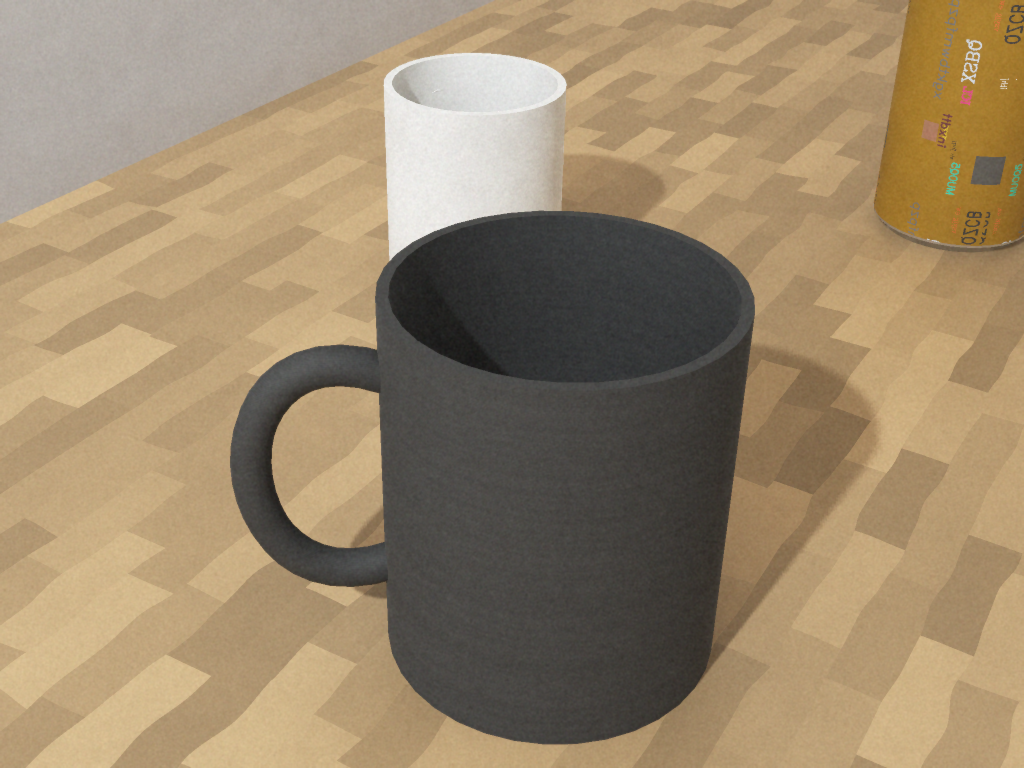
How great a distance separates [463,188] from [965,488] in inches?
7.66

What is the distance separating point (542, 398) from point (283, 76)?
0.681m

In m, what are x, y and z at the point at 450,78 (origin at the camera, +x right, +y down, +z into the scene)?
(-0.023, -0.116, 0.514)

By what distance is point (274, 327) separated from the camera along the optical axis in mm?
504

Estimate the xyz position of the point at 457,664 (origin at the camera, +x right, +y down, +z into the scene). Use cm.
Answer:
(-1.3, 6.8, 32.7)

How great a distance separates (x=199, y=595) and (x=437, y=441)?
116mm

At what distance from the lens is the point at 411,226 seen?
1.605 feet

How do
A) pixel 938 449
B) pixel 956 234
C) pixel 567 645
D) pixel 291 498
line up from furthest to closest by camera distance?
pixel 956 234 → pixel 938 449 → pixel 291 498 → pixel 567 645

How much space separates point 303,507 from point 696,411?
0.161 m

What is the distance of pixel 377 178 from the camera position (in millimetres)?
623

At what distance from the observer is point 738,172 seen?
0.637m

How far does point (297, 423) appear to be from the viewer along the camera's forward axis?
450mm

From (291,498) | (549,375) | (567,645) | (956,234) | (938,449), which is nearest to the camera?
(567,645)

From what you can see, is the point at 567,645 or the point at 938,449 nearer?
the point at 567,645

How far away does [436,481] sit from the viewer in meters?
0.303

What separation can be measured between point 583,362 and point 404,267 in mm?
67

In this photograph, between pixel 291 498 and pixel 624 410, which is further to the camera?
pixel 291 498

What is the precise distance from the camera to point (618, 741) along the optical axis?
333 millimetres

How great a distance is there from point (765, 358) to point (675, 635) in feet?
0.611

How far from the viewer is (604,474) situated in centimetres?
29.0

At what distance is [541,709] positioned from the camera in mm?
326

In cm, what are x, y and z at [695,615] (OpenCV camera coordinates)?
(4.5, 5.7, 33.1)

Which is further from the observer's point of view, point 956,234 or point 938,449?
point 956,234
